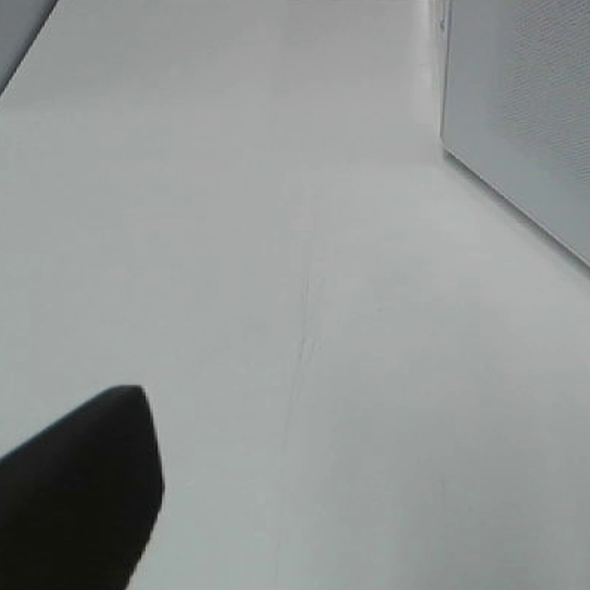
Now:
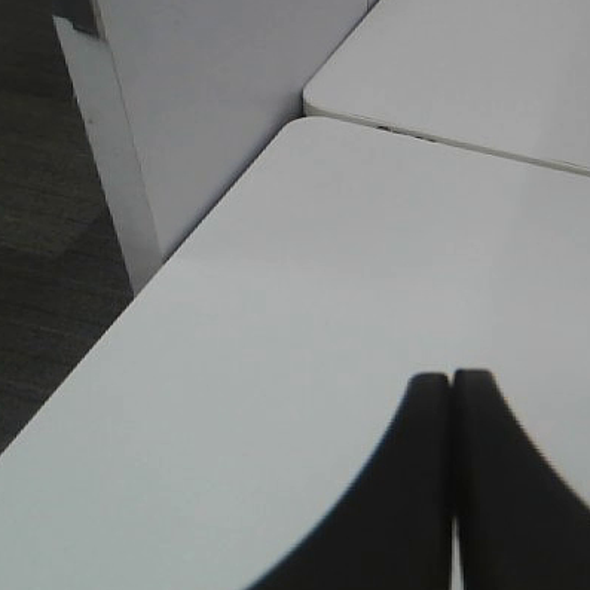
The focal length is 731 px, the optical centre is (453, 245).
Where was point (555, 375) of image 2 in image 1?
[327, 134]
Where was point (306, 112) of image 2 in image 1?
out of view
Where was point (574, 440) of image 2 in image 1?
[346, 170]
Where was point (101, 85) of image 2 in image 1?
out of view
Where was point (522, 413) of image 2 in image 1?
[306, 162]
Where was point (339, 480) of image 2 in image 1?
[177, 228]
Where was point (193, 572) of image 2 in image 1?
[82, 300]
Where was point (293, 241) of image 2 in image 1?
[94, 85]
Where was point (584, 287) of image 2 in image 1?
[343, 74]
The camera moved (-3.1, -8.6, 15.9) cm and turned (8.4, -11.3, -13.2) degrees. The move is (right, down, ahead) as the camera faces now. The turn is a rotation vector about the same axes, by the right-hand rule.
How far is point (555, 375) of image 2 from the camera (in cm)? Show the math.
Same point in image 1: (327, 134)
Lens distortion: small
Corrected for the turn = (327, 134) rotated by (-8.4, 11.3, 13.2) degrees = (488, 233)
Disparity in y = 233 − 375 = -142 px
Pixels from centre = 233 − 245 = -12 px
Depth = (focal length × move down − pixels from centre × move ahead) / disparity = (731 × (-8.6) − (-12) × 15.9) / (-142) = (-6286.6 − (-190.8)) / (-142) = -6095.8 / (-142) = 42.9 cm
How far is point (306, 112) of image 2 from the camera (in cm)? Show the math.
Same point in image 1: out of view, so can't triangulate
Estimated depth ≈ 65.8 cm
